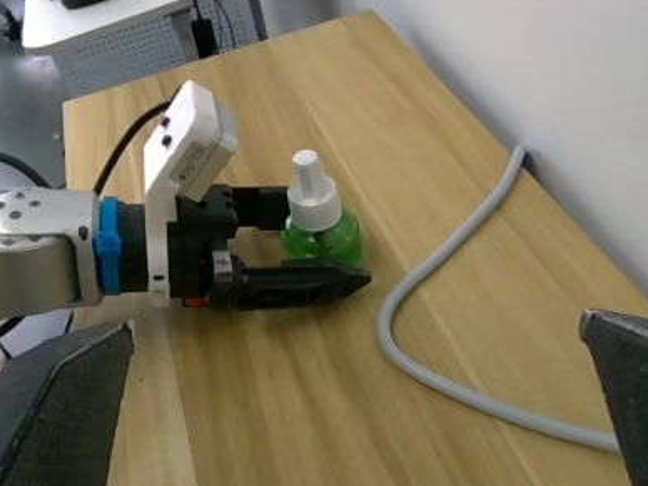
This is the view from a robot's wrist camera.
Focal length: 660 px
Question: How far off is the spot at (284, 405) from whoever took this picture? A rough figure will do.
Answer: around 32 centimeters

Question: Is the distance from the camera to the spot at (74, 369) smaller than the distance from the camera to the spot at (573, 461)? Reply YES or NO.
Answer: YES

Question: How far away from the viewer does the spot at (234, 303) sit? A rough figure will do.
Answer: around 34 centimeters

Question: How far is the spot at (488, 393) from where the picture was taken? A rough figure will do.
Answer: around 31 centimeters

